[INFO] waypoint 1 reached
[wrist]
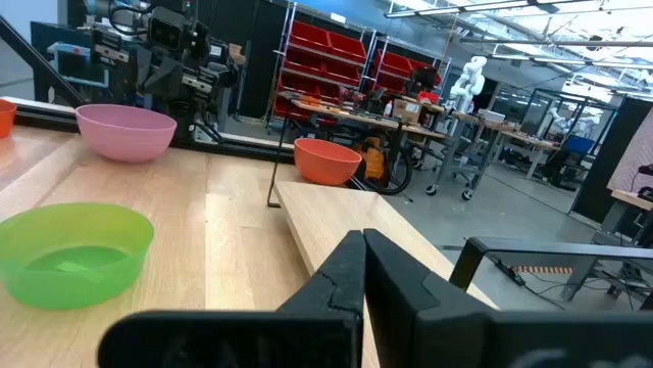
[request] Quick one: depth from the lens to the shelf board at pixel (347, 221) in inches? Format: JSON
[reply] {"estimate_in": 18.1}
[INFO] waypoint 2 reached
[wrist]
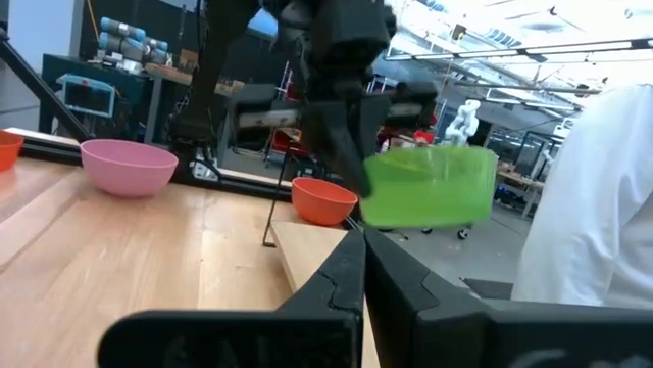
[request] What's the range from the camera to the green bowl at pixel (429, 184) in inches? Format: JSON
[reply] {"estimate_in": 7.7}
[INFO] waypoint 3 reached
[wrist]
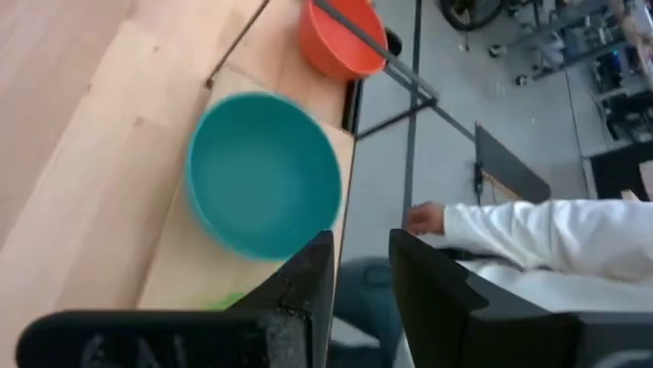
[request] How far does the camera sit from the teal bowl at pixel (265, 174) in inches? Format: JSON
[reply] {"estimate_in": 13.0}
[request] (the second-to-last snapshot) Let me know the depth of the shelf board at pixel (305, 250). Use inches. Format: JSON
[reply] {"estimate_in": 18.5}
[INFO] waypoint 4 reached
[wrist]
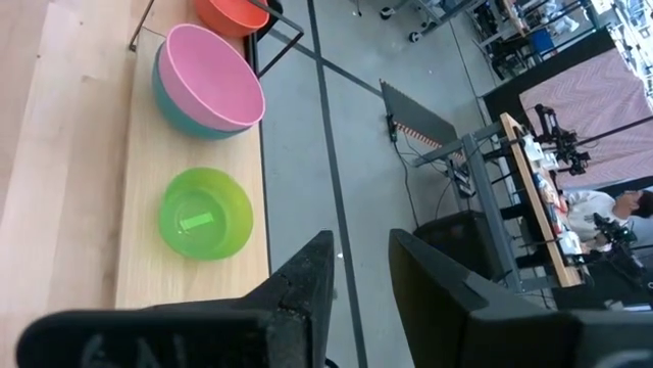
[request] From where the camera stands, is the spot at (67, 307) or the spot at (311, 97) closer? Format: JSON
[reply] {"estimate": "spot at (67, 307)"}
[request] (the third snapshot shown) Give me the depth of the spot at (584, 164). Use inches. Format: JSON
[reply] {"estimate_in": 157.7}
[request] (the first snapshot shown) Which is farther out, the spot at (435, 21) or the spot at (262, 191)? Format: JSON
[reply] {"estimate": "spot at (435, 21)"}
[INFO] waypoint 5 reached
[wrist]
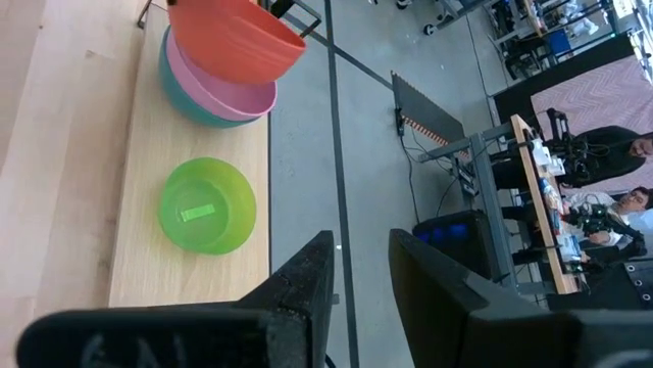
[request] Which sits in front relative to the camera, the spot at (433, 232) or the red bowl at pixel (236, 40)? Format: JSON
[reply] {"estimate": "red bowl at pixel (236, 40)"}
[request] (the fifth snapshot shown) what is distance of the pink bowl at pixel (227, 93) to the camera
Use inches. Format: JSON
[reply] {"estimate_in": 15.8}
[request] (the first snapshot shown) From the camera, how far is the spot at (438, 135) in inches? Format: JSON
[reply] {"estimate_in": 136.1}
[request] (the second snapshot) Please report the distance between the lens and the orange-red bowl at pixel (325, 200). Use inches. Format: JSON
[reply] {"estimate_in": 26.0}
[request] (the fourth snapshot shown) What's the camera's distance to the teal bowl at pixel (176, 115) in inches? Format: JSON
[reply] {"estimate_in": 16.3}
